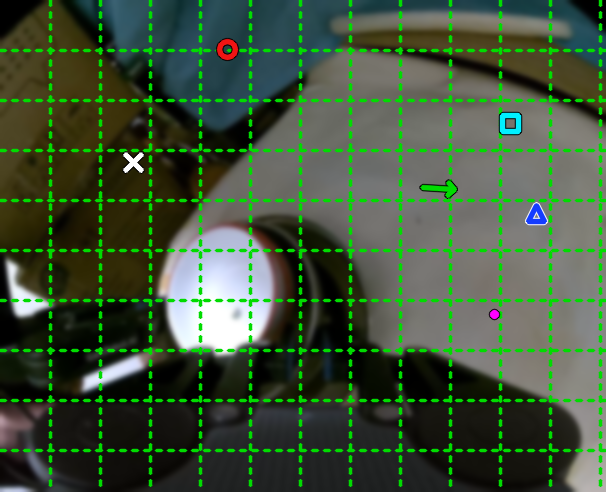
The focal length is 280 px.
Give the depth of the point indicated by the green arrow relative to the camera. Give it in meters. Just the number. 0.183
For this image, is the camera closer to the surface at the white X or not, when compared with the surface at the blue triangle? No
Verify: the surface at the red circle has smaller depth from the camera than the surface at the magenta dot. No
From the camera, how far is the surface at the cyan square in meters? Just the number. 0.169
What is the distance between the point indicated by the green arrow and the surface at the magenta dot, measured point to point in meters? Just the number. 0.094
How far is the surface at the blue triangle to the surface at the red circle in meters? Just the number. 0.267
